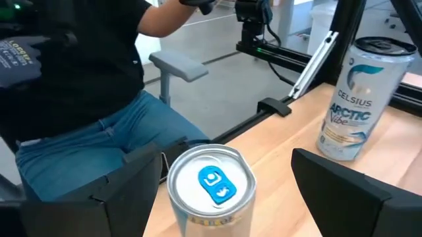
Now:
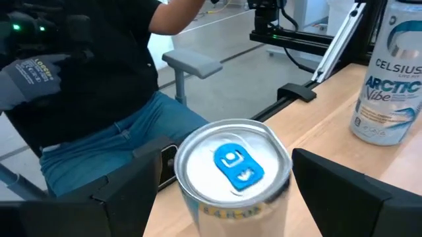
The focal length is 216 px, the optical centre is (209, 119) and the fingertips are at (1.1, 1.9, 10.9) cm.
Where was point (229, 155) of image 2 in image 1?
[210, 176]
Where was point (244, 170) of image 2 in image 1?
[221, 188]
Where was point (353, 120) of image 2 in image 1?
[319, 136]
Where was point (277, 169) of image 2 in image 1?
[245, 187]
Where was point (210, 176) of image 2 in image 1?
[196, 191]
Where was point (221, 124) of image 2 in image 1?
[204, 148]
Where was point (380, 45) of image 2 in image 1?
[342, 79]
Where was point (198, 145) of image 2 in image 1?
[185, 165]
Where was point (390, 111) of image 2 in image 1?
[347, 133]
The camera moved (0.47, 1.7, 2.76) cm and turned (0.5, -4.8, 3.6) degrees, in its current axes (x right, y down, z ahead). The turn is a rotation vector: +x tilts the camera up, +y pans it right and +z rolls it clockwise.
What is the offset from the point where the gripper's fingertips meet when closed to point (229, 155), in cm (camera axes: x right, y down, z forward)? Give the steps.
Same point in image 1: (210, 176)
Lens distortion: small
With the camera's turn undone = (210, 176) rotated by (-0.5, 4.8, -3.6) degrees = (232, 178)
Disparity in y = 178 - 155 = 23 px
Pixels from centre = 178 - 119 = 59 px
Depth = (focal length * move down - pixels from centre * move ahead) / disparity = (216 * 1.7 - 59 * 2.76) / 23 = (367.2 - 162.84) / 23 = 204.36 / 23 = 8.9 cm
Right of the camera = (x - centre x) * depth / focal length = (229 - 209) * 8.9 / 216 = 0.8 cm
Down from the camera = (y - centre y) * depth / focal length = (155 - 119) * 8.9 / 216 = 1.5 cm
Offset = (right, down, depth) - fingertips = (0.8, 1.5, 8.9) - (1.1, 1.9, 10.9) = (-0.3, -0.4, -2.0) cm
Between the fingers? maybe
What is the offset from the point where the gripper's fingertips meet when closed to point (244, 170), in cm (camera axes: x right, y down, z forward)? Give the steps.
Same point in image 1: (221, 188)
Lens distortion: small
With the camera's turn undone = (221, 188) rotated by (-0.5, 4.8, -3.6) degrees = (244, 189)
Disparity in y = 189 - 170 = 19 px
Pixels from centre = 189 - 119 = 70 px
Depth = (focal length * move down - pixels from centre * move ahead) / disparity = (216 * 1.7 - 70 * 2.76) / 19 = (367.2 - 193.2) / 19 = 174 / 19 = 9.2 cm
Right of the camera = (x - centre x) * depth / focal length = (244 - 209) * 9.2 / 216 = 1.5 cm
Down from the camera = (y - centre y) * depth / focal length = (170 - 119) * 9.2 / 216 = 2.2 cm
Offset = (right, down, depth) - fingertips = (1.5, 2.2, 9.2) - (1.1, 1.9, 10.9) = (0.4, 0.3, -1.7) cm
Between the fingers? yes
